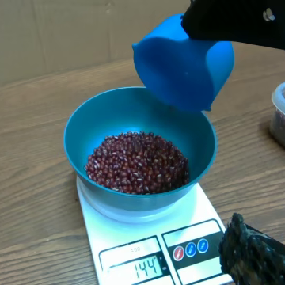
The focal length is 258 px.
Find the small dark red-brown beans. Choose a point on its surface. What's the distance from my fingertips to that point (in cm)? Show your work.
Where the fingertips would meet: pixel (103, 234), depth: about 9.5 cm
Small dark red-brown beans: pixel (138, 162), depth: about 31.5 cm
Forward = object depth - fingertip depth = 31.5 - 9.5 = 22.0 cm
Right of the fingertips: about 4.0 cm
Down from the fingertips: about -1.1 cm
Distance = sqrt(forward^2 + right^2 + down^2) = sqrt(22.0^2 + 4.0^2 + (-1.1)^2) = 22.4 cm
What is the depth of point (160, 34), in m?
0.211
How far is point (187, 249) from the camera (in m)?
0.280
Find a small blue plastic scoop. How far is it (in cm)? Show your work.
Pixel: (180, 64)
Edge pixels: (141, 39), (222, 86)
Size in the image = sqrt((222 - 141)^2 + (86 - 39)^2) = 94 px
Real size: about 8.1 cm
Distance from the camera = focal length * real size / size in the image = 258 * 8.1 / 94 = 22.2 cm
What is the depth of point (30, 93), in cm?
52.9
